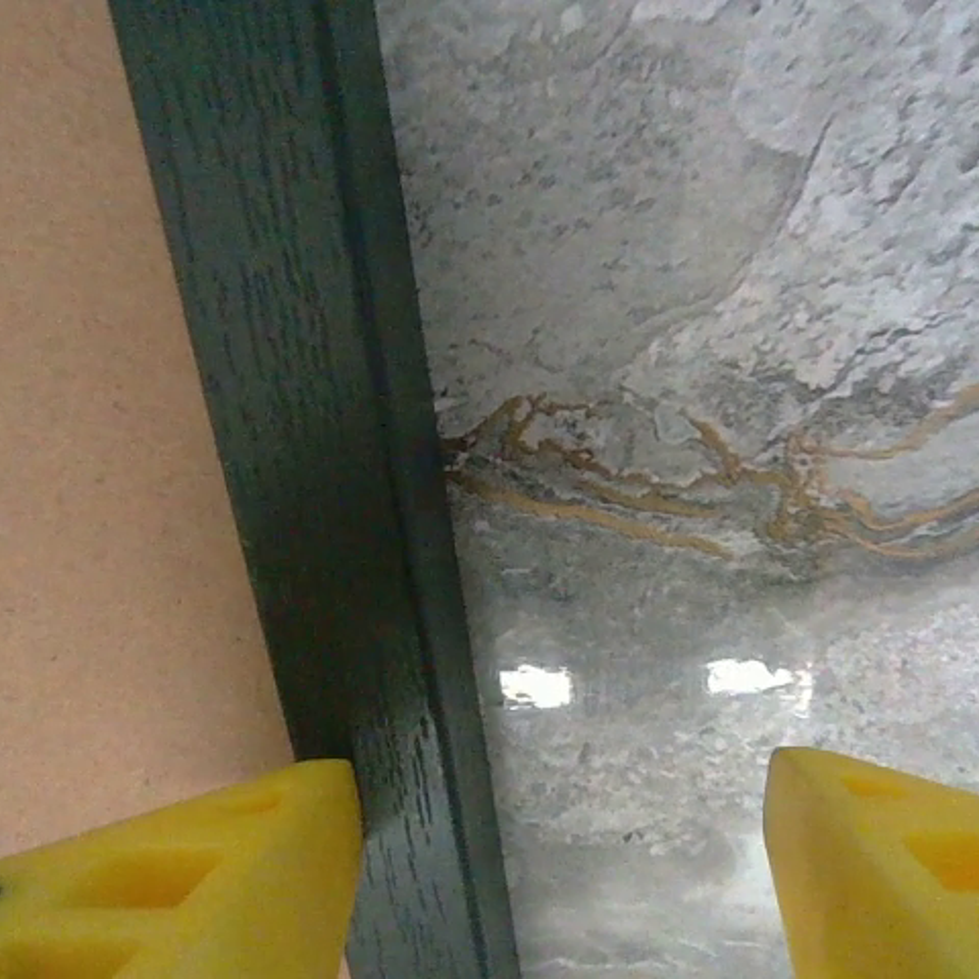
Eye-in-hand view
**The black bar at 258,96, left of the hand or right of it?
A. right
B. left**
B. left

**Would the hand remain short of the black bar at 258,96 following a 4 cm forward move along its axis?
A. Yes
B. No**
B. No

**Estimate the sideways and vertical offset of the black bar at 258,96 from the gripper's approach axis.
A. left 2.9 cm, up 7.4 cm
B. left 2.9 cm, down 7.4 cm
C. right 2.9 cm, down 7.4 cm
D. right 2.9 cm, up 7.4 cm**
A. left 2.9 cm, up 7.4 cm

